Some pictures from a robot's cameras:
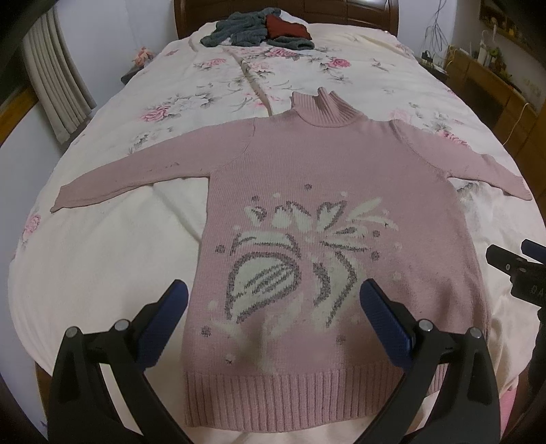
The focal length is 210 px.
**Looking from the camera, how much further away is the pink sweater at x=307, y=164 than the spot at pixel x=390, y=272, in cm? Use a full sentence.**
The pink sweater at x=307, y=164 is more remote from the camera than the spot at pixel x=390, y=272 by 11.6 centimetres.

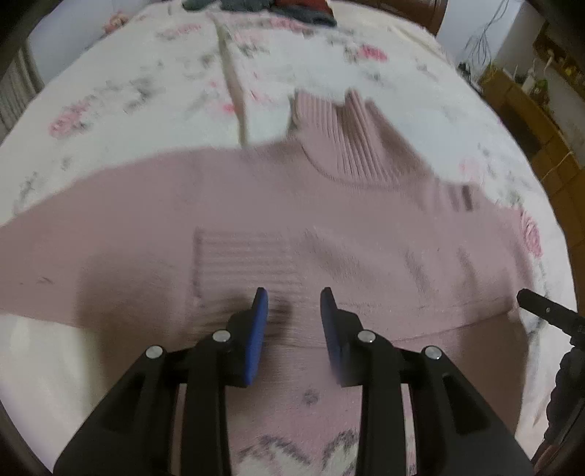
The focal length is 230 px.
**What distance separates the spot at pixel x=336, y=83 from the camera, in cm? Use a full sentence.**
The estimated depth of the spot at pixel x=336, y=83 from the camera is 31.1 centimetres.

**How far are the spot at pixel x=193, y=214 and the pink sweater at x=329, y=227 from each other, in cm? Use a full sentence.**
The 3D distance between the spot at pixel x=193, y=214 and the pink sweater at x=329, y=227 comes to 11.3 centimetres.

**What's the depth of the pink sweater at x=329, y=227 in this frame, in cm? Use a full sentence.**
Looking through the camera, the pink sweater at x=329, y=227 is about 18.6 centimetres away.

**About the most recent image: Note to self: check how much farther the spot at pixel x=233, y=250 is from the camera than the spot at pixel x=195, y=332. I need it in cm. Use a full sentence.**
The front-to-back separation from the spot at pixel x=195, y=332 back to the spot at pixel x=233, y=250 is 3.1 centimetres.

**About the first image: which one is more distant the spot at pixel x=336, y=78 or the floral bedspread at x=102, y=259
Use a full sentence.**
Looking at the spot at pixel x=336, y=78 and the floral bedspread at x=102, y=259, the one further back is the spot at pixel x=336, y=78.

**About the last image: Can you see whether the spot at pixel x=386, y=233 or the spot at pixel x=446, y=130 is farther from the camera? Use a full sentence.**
Between the spot at pixel x=446, y=130 and the spot at pixel x=386, y=233, the one that lies farther from the camera is the spot at pixel x=446, y=130.

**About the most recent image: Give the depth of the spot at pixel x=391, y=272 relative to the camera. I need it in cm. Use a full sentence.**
The spot at pixel x=391, y=272 appears at a camera distance of 17.6 centimetres.

